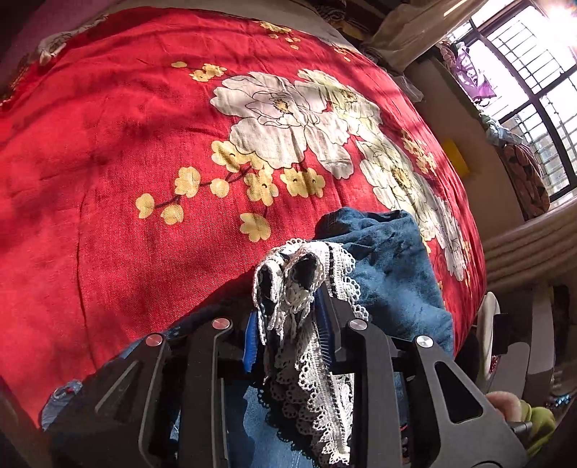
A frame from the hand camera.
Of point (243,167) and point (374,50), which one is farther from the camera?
Point (374,50)

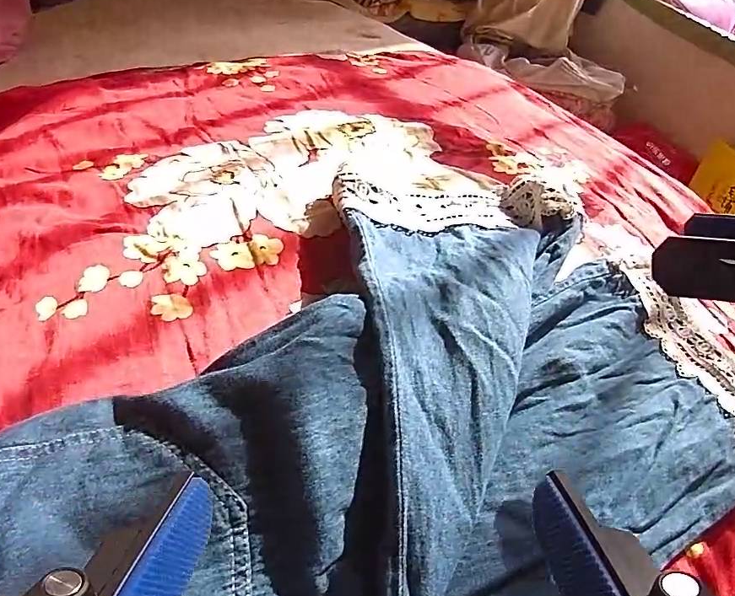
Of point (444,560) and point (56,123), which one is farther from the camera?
Point (56,123)

